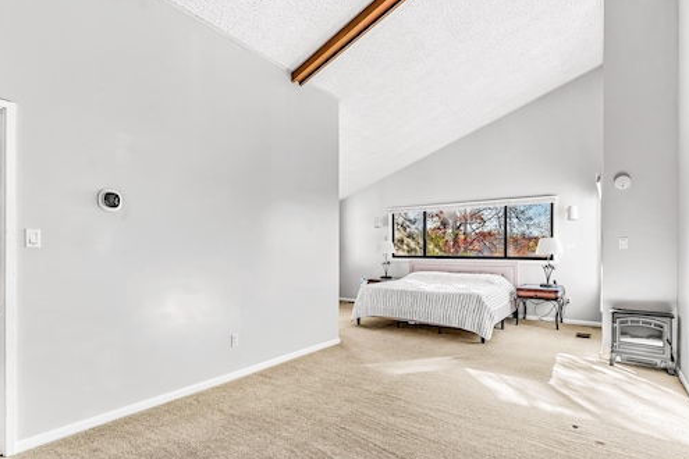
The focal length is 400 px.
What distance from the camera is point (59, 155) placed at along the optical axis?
244cm

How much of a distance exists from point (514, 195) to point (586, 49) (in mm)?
2258

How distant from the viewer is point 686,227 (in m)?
3.59

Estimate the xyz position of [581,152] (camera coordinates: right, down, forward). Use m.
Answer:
(3.59, -1.17, 6.26)

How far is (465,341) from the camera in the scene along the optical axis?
4965mm

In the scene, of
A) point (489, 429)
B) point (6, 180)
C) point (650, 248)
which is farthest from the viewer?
point (650, 248)

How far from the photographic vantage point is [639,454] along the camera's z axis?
234 centimetres

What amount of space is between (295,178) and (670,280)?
3921mm

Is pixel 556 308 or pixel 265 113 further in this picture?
pixel 556 308

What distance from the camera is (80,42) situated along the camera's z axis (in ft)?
8.38

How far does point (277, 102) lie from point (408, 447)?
10.8 feet

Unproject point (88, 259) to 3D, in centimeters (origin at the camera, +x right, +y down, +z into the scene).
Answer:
(-170, 20, 257)

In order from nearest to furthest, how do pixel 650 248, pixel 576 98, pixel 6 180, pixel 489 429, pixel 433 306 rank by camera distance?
pixel 6 180, pixel 489 429, pixel 650 248, pixel 433 306, pixel 576 98

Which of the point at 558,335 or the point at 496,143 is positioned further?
the point at 496,143

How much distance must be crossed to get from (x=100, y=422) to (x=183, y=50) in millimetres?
2821

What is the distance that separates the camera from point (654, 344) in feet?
12.9

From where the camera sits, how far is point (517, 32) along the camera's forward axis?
15.4ft

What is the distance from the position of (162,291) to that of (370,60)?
3.20 meters

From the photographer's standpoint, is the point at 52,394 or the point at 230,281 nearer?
the point at 52,394

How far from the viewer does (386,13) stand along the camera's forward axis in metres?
3.73

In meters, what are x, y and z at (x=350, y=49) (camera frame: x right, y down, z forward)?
(0.05, -1.87, 4.17)

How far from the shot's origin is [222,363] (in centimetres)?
343

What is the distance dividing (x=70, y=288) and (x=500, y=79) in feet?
18.4
